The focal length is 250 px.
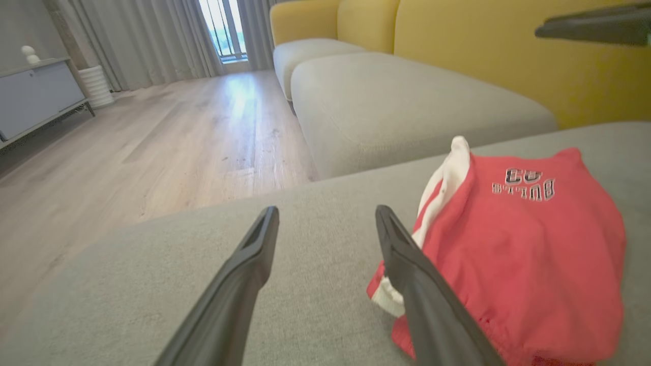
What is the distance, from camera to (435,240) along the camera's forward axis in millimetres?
178

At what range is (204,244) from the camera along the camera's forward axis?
27.4cm

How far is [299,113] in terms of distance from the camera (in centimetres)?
115.1

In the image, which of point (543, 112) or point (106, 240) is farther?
point (543, 112)

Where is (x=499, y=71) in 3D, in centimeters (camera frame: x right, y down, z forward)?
(55.3, -38.8, 77.2)

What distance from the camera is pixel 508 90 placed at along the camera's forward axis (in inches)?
27.48

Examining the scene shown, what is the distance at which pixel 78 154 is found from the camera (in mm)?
1470

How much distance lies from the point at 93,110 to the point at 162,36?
117.4 centimetres

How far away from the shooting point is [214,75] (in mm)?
3111

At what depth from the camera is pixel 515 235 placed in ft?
0.65

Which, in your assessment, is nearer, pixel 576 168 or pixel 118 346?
pixel 118 346

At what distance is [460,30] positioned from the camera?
90.6cm

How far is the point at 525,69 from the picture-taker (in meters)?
0.69

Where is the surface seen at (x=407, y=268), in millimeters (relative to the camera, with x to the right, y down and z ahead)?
(25, 23, 77)

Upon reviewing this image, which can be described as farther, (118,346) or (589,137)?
(589,137)

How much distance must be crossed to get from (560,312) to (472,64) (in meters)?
0.99

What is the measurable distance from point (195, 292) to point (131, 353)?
0.06 m

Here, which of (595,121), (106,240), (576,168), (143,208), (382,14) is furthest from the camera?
(382,14)

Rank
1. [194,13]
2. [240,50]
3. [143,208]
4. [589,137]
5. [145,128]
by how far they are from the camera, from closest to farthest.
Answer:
1. [589,137]
2. [143,208]
3. [145,128]
4. [194,13]
5. [240,50]

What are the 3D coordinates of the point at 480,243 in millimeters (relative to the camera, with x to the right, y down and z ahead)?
(117, 38, 185)

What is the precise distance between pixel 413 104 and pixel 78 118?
9.653 ft

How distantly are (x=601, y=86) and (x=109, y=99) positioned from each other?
11.219 feet

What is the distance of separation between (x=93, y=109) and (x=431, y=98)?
10.184ft
